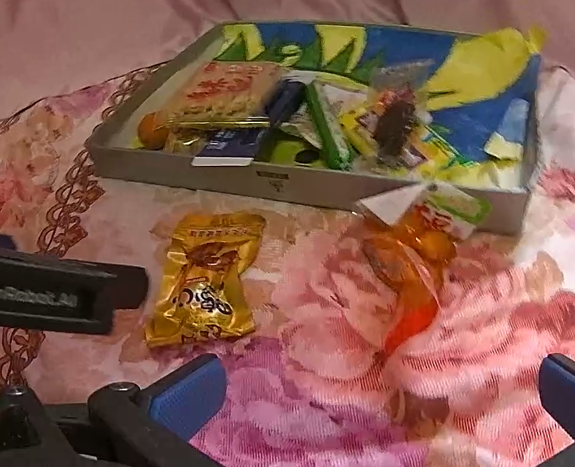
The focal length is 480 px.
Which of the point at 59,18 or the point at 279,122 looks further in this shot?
the point at 59,18

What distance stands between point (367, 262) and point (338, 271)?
0.063 feet

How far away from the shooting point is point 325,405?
22.4 cm

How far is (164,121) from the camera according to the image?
35.6cm

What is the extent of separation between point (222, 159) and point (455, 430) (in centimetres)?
22.4

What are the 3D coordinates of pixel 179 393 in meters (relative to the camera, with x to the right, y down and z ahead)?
(-0.025, 0.035, 0.104)

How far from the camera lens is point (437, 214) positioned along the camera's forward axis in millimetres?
283

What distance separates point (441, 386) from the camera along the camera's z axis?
0.722 ft

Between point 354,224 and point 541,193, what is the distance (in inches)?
5.38

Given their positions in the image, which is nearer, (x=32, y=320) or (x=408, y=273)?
(x=32, y=320)

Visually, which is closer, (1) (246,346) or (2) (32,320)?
(2) (32,320)

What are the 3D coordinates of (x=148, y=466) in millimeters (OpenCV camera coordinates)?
(-23, 36, 68)

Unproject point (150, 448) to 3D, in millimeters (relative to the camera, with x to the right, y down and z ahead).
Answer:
(-23, 34, 70)

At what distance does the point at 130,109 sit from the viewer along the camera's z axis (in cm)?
43.4

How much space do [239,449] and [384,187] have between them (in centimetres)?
17.4

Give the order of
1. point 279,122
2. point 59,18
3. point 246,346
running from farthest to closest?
point 59,18
point 279,122
point 246,346

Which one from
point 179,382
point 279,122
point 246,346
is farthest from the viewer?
point 279,122

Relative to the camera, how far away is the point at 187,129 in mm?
372

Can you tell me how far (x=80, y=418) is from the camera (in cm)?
8.4

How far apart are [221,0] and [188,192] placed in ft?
1.19

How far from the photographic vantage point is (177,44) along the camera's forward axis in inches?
22.96

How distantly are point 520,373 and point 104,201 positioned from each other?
0.33 metres

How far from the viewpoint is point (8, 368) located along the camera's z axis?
271 mm
